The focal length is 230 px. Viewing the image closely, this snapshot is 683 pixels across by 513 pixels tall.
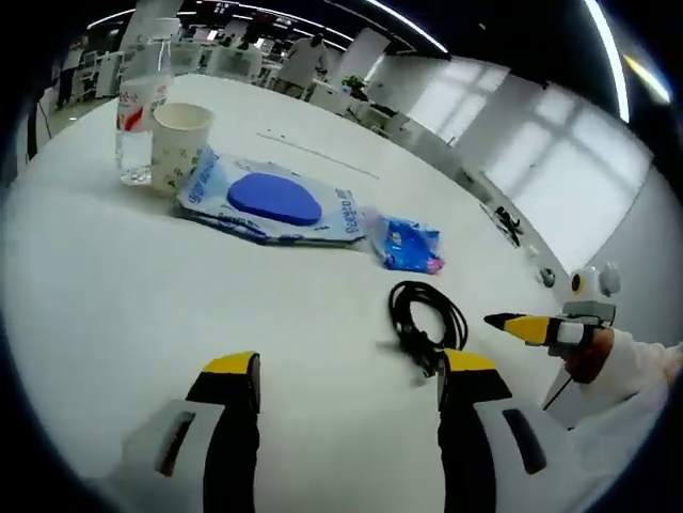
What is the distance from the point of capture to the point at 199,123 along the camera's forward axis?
16.7cm

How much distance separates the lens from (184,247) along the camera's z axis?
0.517 ft

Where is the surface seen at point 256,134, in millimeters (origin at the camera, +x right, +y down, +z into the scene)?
(-176, -233, 365)

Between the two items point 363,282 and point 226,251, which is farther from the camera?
point 363,282

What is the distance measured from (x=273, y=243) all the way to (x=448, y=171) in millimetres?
1810

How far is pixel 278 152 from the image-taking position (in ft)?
1.153

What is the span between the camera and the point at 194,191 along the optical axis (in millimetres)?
181

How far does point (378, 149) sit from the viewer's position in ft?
2.367

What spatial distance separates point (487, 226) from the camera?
0.878m

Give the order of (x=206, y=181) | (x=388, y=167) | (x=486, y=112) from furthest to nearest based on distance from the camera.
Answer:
(x=486, y=112), (x=388, y=167), (x=206, y=181)

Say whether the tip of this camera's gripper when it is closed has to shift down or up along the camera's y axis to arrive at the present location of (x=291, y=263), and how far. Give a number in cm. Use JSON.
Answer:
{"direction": "up", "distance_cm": 4.3}

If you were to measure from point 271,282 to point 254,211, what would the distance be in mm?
82

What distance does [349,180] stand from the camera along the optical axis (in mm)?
406

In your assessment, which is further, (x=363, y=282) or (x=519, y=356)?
(x=519, y=356)

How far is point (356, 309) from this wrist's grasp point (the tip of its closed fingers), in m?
0.089

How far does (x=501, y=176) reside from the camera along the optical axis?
6.994ft

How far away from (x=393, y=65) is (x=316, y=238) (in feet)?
22.522

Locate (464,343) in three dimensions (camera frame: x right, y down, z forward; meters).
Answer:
(0.148, 0.111, 0.244)

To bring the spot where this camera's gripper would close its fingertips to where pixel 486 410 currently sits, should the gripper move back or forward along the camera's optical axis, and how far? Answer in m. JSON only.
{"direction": "back", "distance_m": 0.072}

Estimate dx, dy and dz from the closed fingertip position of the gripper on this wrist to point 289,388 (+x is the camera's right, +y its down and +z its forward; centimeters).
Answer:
(-3.8, 4.2, 0.9)

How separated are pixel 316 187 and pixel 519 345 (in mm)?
477

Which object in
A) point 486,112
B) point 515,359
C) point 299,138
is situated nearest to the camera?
point 515,359

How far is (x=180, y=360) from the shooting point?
10.5 cm

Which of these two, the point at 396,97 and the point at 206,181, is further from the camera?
the point at 396,97

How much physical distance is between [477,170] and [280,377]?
3.120 meters

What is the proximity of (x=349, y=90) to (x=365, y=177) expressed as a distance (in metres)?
3.462

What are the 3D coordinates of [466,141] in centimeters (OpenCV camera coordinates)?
(170.4, -163.3, 262.0)
